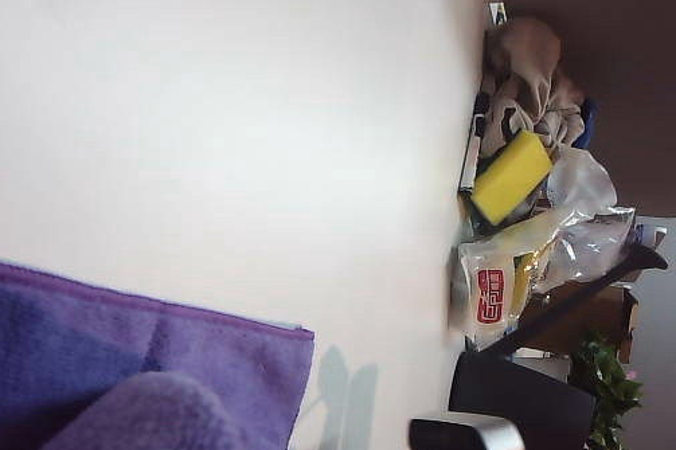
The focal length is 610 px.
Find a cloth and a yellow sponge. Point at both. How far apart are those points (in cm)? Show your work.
Cloth: pixel (61, 379), depth: about 19.2 cm
Yellow sponge: pixel (511, 173), depth: about 74.1 cm
Gap in the image plane: about 35.5 cm
Depth gap = 74.1 - 19.2 = 54.9 cm
Distance = sqrt(gap in the image plane^2 + depth gap^2) = sqrt(35.5^2 + 54.9^2) = 65.4 cm
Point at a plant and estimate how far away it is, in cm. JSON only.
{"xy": [605, 384], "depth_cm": 141.4}
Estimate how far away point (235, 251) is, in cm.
28.2
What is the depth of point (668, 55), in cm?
75.7
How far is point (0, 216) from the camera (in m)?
0.169
